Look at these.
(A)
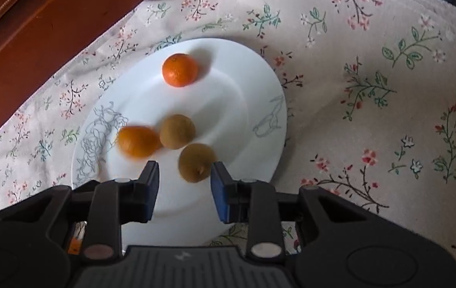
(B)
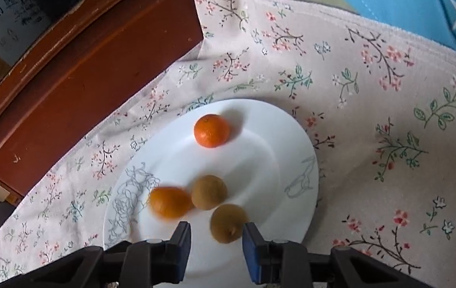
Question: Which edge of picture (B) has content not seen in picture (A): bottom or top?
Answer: top

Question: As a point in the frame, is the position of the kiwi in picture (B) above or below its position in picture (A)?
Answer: below

